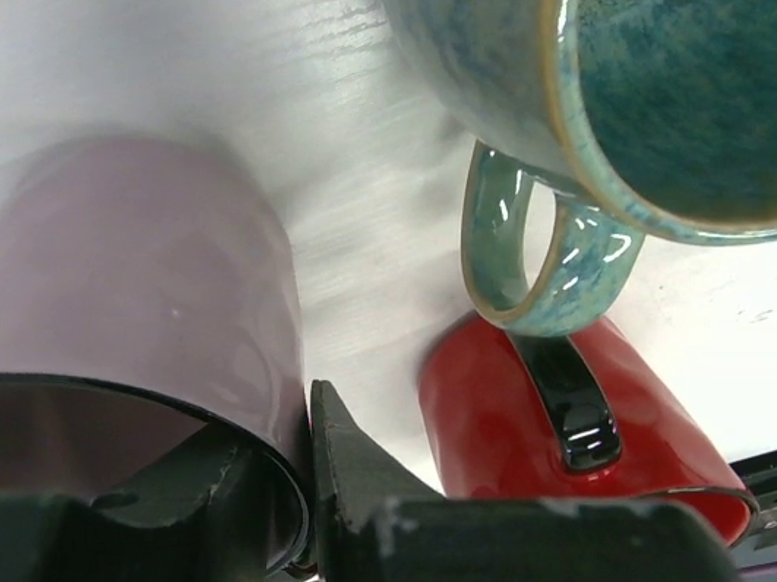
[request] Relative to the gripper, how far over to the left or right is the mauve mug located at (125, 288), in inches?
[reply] 1.1 to the left
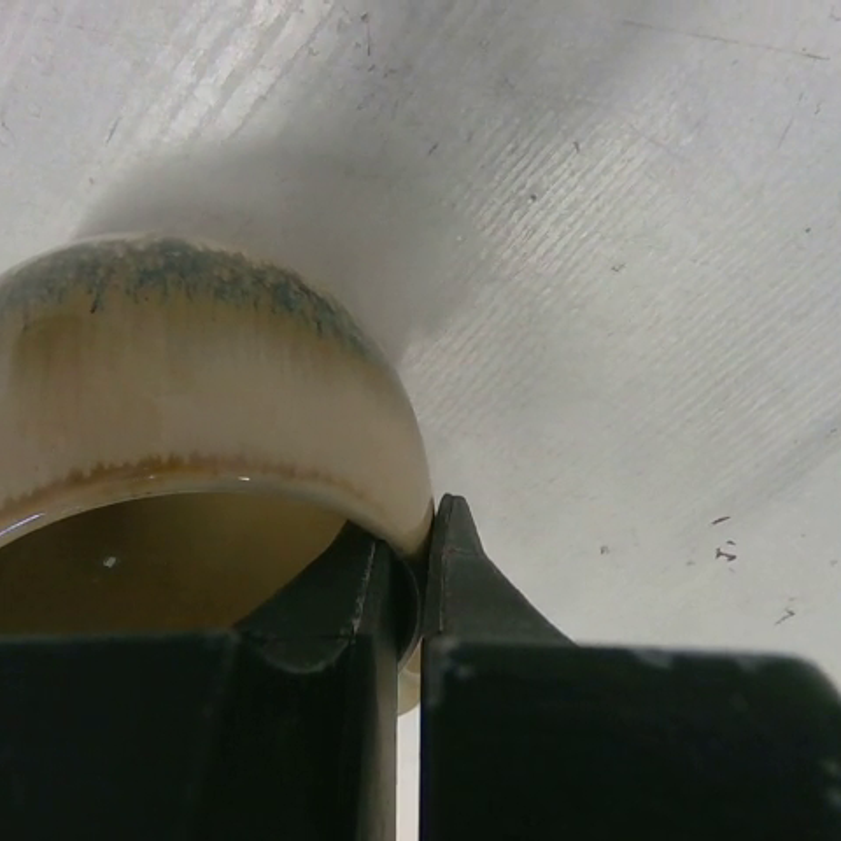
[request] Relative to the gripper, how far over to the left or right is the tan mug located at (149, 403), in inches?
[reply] 1.3 to the left
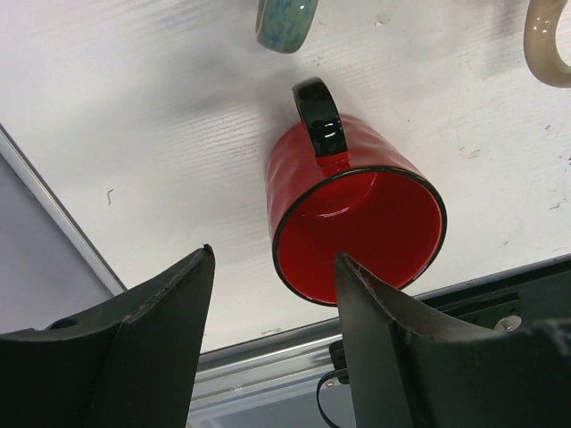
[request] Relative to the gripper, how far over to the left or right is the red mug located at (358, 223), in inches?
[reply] 2.2 to the right
